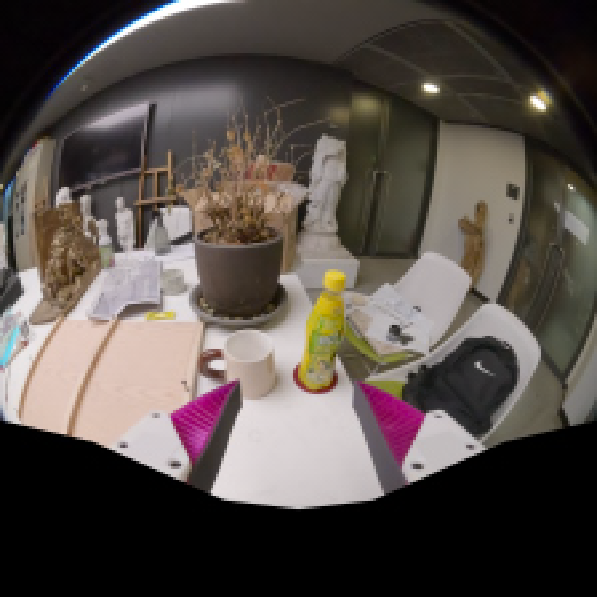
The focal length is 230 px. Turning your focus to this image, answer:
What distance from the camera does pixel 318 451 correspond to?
30.9 cm

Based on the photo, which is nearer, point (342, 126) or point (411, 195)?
point (342, 126)

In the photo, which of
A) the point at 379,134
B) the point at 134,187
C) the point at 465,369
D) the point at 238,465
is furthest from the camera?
the point at 379,134

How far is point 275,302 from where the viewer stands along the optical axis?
648 mm

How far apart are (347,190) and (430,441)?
10.555 ft

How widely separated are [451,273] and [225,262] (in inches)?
42.62

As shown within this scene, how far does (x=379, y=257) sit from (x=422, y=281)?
2491 millimetres

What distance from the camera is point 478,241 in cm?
229.5

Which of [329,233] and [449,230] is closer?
[329,233]

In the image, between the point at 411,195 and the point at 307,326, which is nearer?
the point at 307,326

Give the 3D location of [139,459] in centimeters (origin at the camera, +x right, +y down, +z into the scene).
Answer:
(-6.1, 6.2, 5.5)

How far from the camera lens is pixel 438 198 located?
3.076 metres

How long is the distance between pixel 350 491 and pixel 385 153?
138.33 inches

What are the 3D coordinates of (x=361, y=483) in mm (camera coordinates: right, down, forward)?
(94, 282, 256)

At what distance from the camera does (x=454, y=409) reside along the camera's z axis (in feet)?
1.840

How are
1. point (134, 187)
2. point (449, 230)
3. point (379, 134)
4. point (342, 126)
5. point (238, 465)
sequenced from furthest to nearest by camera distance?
1. point (449, 230)
2. point (379, 134)
3. point (342, 126)
4. point (134, 187)
5. point (238, 465)

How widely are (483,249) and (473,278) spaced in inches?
17.97

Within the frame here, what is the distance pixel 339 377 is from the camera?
1.492 ft

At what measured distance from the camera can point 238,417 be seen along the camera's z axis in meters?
0.352

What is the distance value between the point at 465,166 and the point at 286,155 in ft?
8.727

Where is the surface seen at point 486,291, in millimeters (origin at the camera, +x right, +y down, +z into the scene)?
(2668, -84, 2499)

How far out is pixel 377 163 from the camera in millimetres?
2716

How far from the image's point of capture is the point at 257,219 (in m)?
0.518
